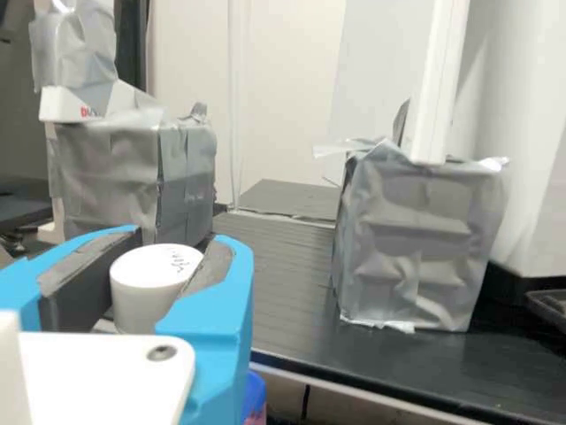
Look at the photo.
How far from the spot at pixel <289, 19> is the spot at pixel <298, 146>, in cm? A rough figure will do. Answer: 33 centimetres
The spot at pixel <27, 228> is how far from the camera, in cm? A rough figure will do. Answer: 35 centimetres
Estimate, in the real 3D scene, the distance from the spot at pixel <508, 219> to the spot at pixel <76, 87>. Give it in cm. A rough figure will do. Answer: 32 centimetres
